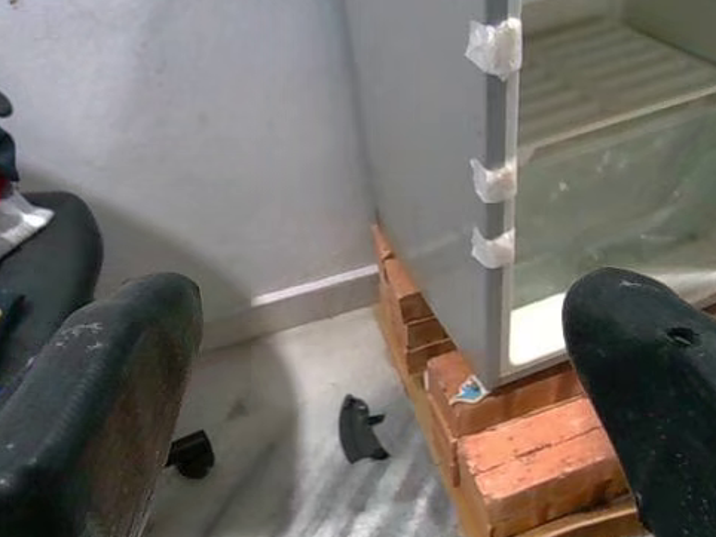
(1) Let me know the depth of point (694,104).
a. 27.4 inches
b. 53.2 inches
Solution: a
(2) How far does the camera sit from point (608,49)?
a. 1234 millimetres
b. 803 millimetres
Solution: b
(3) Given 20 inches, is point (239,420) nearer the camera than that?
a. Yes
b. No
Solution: b
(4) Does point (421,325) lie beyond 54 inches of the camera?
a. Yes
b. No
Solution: b
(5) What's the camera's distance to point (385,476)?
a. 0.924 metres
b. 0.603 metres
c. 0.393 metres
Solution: a
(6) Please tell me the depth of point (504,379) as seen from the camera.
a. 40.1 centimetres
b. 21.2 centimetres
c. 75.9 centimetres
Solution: c
